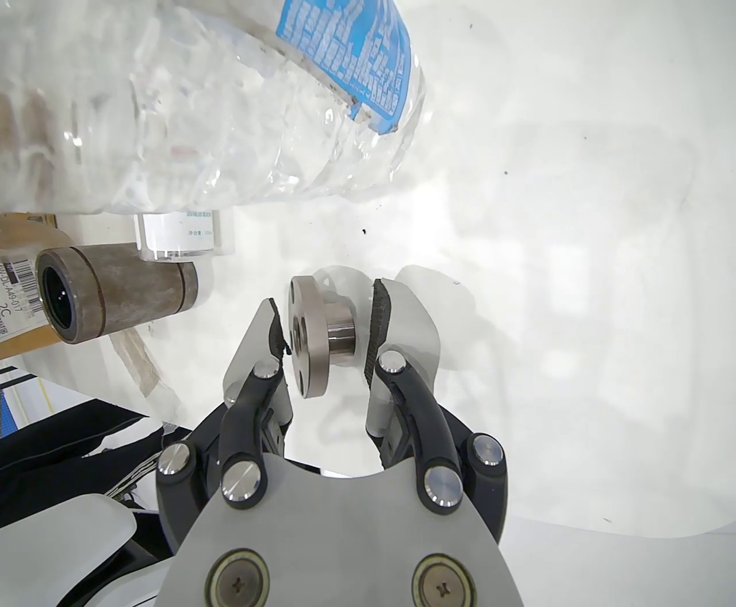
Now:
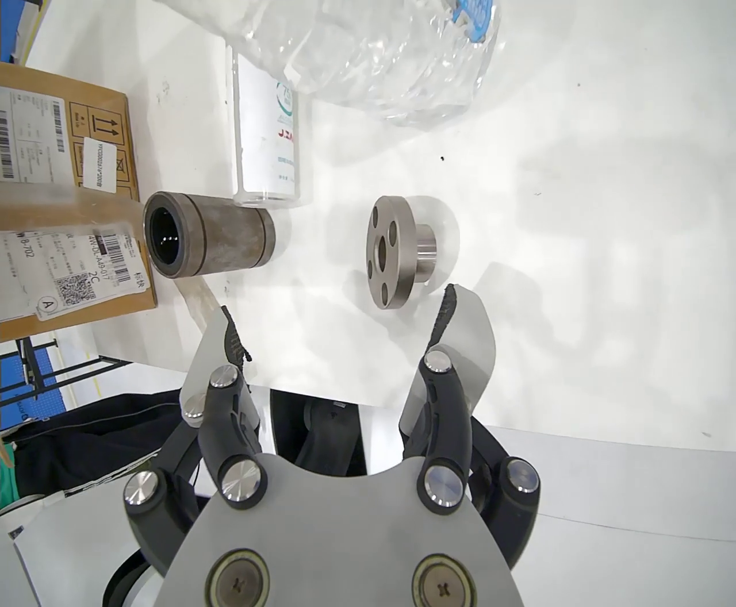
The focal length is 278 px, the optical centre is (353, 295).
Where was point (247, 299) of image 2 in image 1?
[172, 342]
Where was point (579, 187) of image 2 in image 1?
[497, 277]
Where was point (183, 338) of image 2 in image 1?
[109, 371]
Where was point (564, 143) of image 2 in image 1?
[484, 231]
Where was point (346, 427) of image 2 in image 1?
hidden
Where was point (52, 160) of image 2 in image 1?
out of view
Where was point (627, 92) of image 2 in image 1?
[552, 185]
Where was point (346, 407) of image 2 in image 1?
hidden
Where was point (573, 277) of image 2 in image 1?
[487, 363]
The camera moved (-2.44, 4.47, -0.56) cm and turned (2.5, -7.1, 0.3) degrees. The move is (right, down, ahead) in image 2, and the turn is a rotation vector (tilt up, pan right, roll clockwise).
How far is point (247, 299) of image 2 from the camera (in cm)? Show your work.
Same point in image 1: (172, 342)
Lens distortion: small
With the camera's turn undone = (172, 342) rotated by (-2.5, 7.1, -0.3) degrees = (217, 352)
Parallax in y = 352 - 299 = 53 px
Pixels from centre = 352 - 295 = 57 px
Depth = (focal length · move down - pixels from centre · move ahead) / parallax = (278 · 4.47 - 57 · (-0.56)) / 53 = (1242.66 - (-31.92)) / 53 = 1274.58 / 53 = 24.0 cm
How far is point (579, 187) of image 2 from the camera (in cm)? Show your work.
Same point in image 1: (497, 277)
Lens distortion: too large to triangulate
Estimated depth ≈ 11.4 cm
